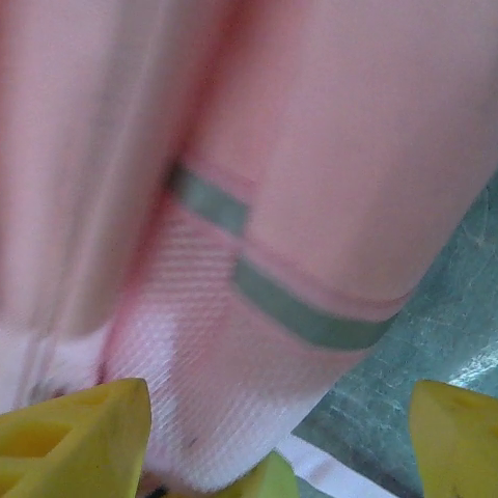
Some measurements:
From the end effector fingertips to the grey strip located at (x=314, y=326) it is 20 mm.
